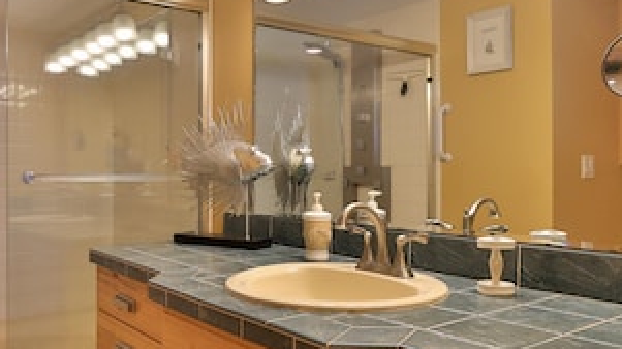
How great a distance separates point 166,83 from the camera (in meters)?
2.65

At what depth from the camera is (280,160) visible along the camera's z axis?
6.76ft

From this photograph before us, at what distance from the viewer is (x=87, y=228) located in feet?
9.28

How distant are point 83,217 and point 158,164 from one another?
528 millimetres

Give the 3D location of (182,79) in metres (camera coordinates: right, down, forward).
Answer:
(-0.59, -0.43, 2.55)

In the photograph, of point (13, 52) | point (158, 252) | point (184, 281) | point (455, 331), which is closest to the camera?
point (455, 331)

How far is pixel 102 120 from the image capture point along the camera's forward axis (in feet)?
9.55

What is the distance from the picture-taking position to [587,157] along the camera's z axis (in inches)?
51.8

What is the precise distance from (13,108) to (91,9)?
2.67 feet

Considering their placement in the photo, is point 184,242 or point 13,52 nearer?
point 184,242

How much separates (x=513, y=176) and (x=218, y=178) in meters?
1.01

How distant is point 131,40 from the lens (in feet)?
8.87

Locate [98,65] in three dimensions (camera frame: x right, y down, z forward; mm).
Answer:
(-1109, -566, 2877)

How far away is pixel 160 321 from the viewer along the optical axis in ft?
4.61

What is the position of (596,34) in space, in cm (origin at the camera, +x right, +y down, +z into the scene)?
(61, -30, 129)

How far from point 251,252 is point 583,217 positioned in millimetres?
969

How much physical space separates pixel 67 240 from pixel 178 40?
1.16m

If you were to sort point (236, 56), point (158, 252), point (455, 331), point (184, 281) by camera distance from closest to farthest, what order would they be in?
point (455, 331) < point (184, 281) < point (158, 252) < point (236, 56)

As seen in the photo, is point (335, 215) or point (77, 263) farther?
point (77, 263)

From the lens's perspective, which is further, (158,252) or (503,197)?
(158,252)

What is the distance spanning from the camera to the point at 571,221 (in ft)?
4.32

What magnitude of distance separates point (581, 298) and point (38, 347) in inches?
82.5

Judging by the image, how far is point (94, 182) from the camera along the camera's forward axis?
2.79 meters
